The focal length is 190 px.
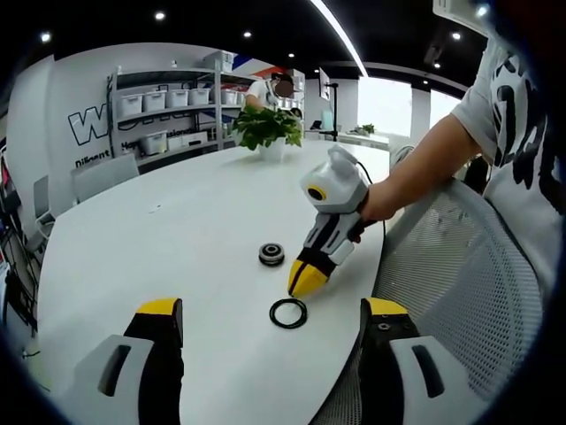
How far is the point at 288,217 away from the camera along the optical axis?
1.448 ft

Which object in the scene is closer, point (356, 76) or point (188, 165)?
point (188, 165)

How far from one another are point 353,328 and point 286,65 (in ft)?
18.00

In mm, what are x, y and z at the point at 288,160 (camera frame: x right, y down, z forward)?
(52, -288, 968)

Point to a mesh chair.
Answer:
(459, 265)

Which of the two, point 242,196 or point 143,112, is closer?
point 242,196

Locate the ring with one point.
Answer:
[288,312]

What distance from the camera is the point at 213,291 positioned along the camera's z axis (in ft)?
0.82

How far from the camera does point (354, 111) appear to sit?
461.3 centimetres

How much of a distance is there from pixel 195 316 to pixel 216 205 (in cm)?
33.4

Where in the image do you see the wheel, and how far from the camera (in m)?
[271, 254], 0.297 m

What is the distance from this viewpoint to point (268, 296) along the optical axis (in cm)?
24.7

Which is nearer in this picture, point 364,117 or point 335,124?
point 335,124

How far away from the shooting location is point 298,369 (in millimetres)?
152

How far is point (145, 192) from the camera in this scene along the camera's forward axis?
0.61 metres

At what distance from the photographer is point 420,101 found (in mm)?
3372

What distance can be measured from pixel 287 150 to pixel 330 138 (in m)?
1.21

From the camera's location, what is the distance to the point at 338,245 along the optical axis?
21.8 cm

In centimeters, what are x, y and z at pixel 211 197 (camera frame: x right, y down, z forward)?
(-20.6, -5.5, 54.9)

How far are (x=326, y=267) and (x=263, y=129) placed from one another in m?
0.81
